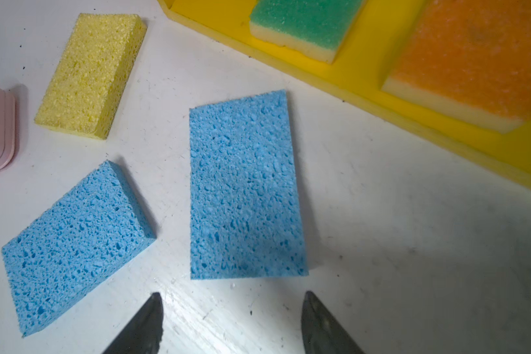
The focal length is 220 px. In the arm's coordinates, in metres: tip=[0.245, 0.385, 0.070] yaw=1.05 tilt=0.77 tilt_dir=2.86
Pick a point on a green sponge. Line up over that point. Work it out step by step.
Green sponge: pixel (303, 16)
Spot straight below the gripper: (251, 281)
Offset right in the picture ≈ 0.047 m
Offset up in the picture ≈ 0.164 m
Picture right, in the arm's axes = (cos(yaw), sin(yaw)) = (cos(1.05), sin(1.05)) = (0.498, 0.867)
Picture up, in the arm's axes = (-sin(yaw), cos(yaw)) = (-0.867, 0.498)
Move = offset right × picture right + offset up × picture up = 0.047 × (0.498, 0.867) + 0.164 × (-0.867, 0.498) = (-0.119, 0.122) m
New position = tip + move = (0.245, 0.385) + (-0.119, 0.122) = (0.126, 0.507) m
Length of the move = √((-0.119)² + 0.122²) = 0.170 m
Lined up already (within 0.02 m)? 0.170 ≥ 0.02, so no
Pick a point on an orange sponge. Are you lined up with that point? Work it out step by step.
Orange sponge: pixel (470, 69)
Spot straight below the gripper: (251, 281)
Offset right in the picture ≈ 0.129 m
Offset up in the picture ≈ 0.107 m
Picture right, in the arm's axes = (cos(yaw), sin(yaw)) = (cos(1.05), sin(1.05)) = (0.498, 0.867)
Picture up, in the arm's axes = (-sin(yaw), cos(yaw)) = (-0.867, 0.498)
Move = offset right × picture right + offset up × picture up = 0.129 × (0.498, 0.867) + 0.107 × (-0.867, 0.498) = (-0.029, 0.165) m
New position = tip + move = (0.245, 0.385) + (-0.029, 0.165) = (0.216, 0.550) m
Length of the move = √((-0.029)² + 0.165²) = 0.168 m
Lined up (within 0.02 m)? 0.168 ≥ 0.02, so no
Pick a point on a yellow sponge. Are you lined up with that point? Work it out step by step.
Yellow sponge: pixel (85, 89)
Spot straight below the gripper: (251, 281)
Offset right in the picture ≈ -0.150 m
Offset up in the picture ≈ 0.156 m
Picture right, in the arm's axes = (cos(yaw), sin(yaw)) = (cos(1.05), sin(1.05)) = (0.498, 0.867)
Picture up, in the arm's axes = (-sin(yaw), cos(yaw)) = (-0.867, 0.498)
Move = offset right × picture right + offset up × picture up = -0.150 × (0.498, 0.867) + 0.156 × (-0.867, 0.498) = (-0.210, -0.052) m
New position = tip + move = (0.245, 0.385) + (-0.210, -0.052) = (0.035, 0.333) m
Length of the move = √((-0.210)² + (-0.052)²) = 0.216 m
Lined up (within 0.02 m)? 0.216 ≥ 0.02, so no
